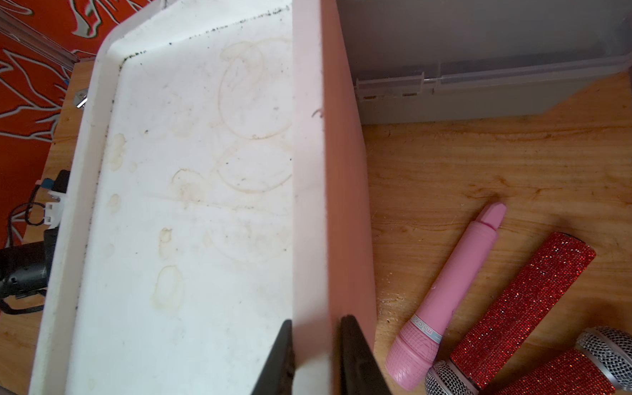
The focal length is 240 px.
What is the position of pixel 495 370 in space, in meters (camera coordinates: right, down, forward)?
(0.193, 0.173, 0.256)

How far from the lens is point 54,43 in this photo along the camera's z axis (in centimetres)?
60.4

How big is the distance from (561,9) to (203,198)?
286 mm

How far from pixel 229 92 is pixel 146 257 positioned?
0.347ft

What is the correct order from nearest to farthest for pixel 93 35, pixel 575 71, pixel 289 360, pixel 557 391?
pixel 289 360 < pixel 575 71 < pixel 557 391 < pixel 93 35

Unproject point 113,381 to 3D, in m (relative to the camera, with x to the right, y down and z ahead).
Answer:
(-0.114, 0.097, 0.139)

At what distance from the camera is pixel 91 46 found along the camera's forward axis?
0.60 metres

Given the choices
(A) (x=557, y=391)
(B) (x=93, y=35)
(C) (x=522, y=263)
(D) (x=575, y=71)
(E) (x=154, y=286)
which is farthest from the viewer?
(B) (x=93, y=35)

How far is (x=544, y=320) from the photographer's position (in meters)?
0.28

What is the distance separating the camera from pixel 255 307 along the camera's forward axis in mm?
121

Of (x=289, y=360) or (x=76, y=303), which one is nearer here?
(x=289, y=360)

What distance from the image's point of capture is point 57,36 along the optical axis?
58.4cm

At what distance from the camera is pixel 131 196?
160 mm

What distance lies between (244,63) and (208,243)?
10.3 cm

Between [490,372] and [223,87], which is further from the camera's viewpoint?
[490,372]

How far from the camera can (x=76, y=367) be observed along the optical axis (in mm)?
150

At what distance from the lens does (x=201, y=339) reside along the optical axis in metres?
0.13

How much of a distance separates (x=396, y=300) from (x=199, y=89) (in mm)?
317

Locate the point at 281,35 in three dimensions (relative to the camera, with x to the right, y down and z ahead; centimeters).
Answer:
(-2.1, -9.1, 14.4)

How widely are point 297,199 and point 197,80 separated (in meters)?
0.12

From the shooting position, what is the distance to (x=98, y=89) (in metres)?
0.18

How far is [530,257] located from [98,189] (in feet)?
1.44
